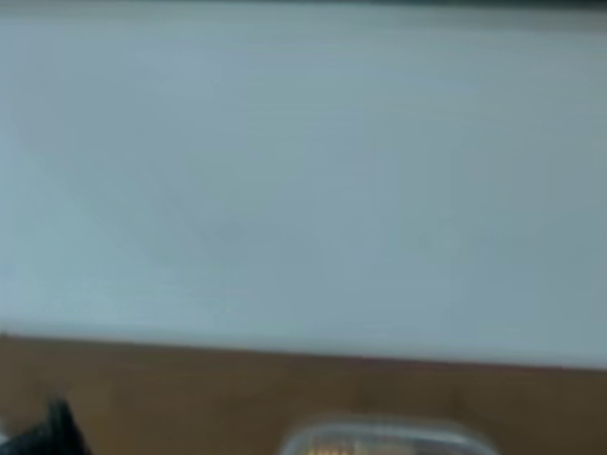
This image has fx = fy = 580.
Let me know the depth of the white wall at x=363, y=172. (Unit: inches) Answer in JSON.
Answer: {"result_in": 23.3}
Estimate how far the white wall at x=363, y=172 lies from the spot at x=216, y=420 in the physical scene. (Unit: inches) Answer in JSON.
Answer: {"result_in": 11.0}
What depth would a depth sensor at the camera report for the spot at x=59, y=161 (inches)? Answer in JSON.
Answer: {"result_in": 24.9}
distance camera the spot at x=434, y=234
(Unit: inches) Answer in JSON.
Answer: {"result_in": 23.8}
Compare the depth of the spot at x=566, y=323 and the spot at x=357, y=448. Which is farther? Answer in JSON.
Answer: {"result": "spot at x=566, y=323"}
how far away is the spot at x=216, y=420 from the camera in this shot
(Unit: inches) Answer in JSON.
Answer: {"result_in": 21.6}
